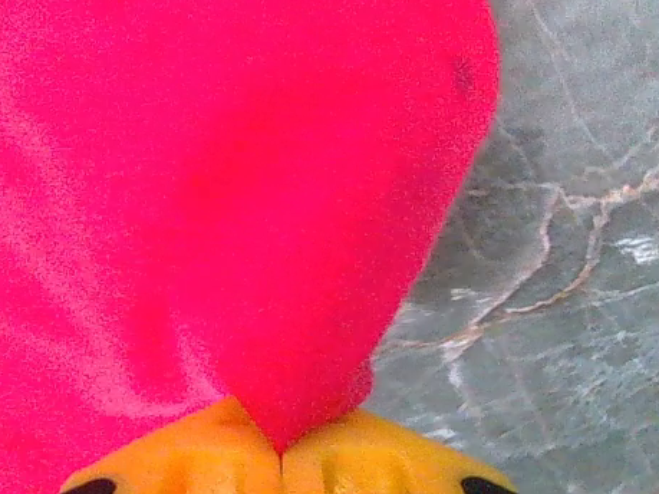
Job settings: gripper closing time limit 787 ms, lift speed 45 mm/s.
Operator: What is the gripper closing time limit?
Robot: 787 ms
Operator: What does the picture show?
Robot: A bright pink-red piece of fabric lies on a grey, veined stone-patterned surface, with its edge at the tips of two orange-yellow gripper fingers.
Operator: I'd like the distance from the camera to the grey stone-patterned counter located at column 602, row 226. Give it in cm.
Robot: about 10.6 cm
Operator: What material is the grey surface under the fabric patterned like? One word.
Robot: Stone
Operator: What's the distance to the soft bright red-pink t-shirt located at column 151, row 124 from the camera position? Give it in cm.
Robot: about 10.7 cm
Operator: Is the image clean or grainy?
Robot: Grainy, with visible noise
